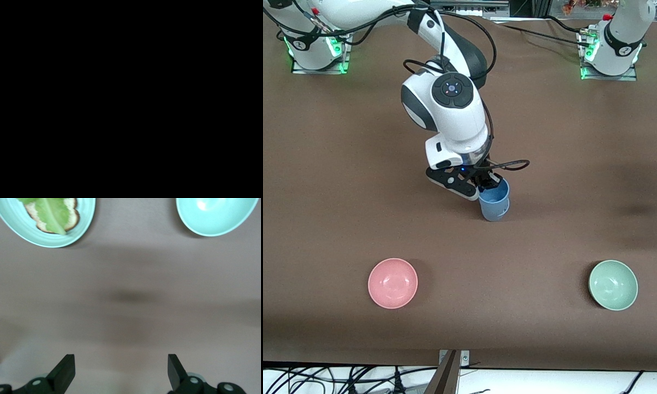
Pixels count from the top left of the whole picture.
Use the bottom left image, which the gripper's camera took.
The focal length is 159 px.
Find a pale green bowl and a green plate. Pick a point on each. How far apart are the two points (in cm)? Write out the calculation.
Pale green bowl: pixel (215, 214), depth ~ 30.7 cm
Green plate: pixel (85, 226), depth ~ 31.5 cm
Offset in the image plane ~ 25.8 cm
Depth offset = 31.5 - 30.7 = 0.8 cm
Total distance = sqrt(offset in the image plane**2 + depth offset**2) = sqrt(25.8**2 + 0.8**2) = 25.8 cm
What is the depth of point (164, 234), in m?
0.339
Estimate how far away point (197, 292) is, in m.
0.390
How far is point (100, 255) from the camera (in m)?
0.362
